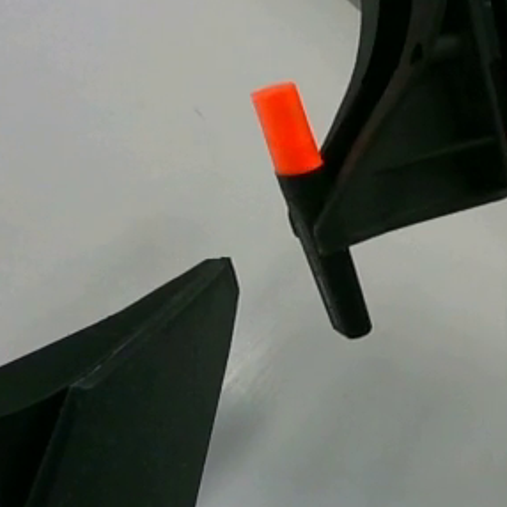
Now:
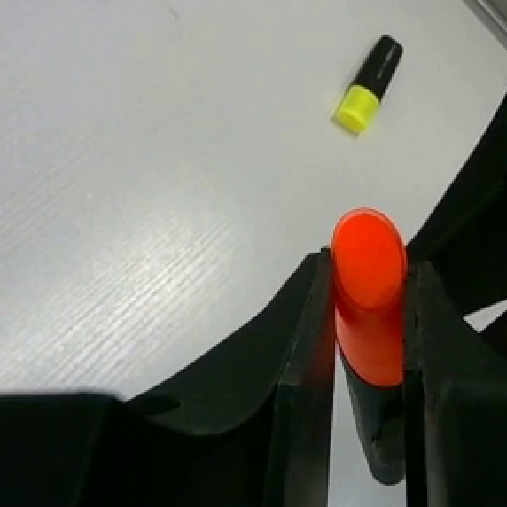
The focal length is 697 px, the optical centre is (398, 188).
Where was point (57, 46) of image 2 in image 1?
[105, 142]
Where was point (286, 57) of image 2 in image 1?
hidden
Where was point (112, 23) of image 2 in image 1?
[149, 123]
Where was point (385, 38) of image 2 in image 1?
hidden
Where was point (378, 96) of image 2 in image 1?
hidden
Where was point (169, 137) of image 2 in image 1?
[198, 212]
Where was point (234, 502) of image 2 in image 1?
on the gripper
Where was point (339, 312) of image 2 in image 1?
on the gripper
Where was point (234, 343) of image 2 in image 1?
on the gripper
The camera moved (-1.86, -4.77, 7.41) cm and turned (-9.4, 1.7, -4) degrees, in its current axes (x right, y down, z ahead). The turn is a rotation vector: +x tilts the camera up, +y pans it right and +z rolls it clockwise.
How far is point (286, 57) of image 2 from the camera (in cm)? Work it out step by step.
In image 1: hidden, so can't triangulate
Depth by eye: about 54.1 cm
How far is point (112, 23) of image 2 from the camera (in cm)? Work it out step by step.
In image 1: (149, 123)
Lens distortion: small
Without the rotation = (149, 123) rotated by (9.4, -1.7, 4) degrees = (127, -16)
Shift in y = -16 - 23 = -39 px
Pixels from centre = -16 - 188 = -204 px
Depth = (focal length * move down - pixels from centre * move ahead) / shift = (697 * (-4.77) - (-204) * 7.41) / (-39) = (-3324.69 - (-1511.64)) / (-39) = -1813.05 / (-39) = 46.5 cm
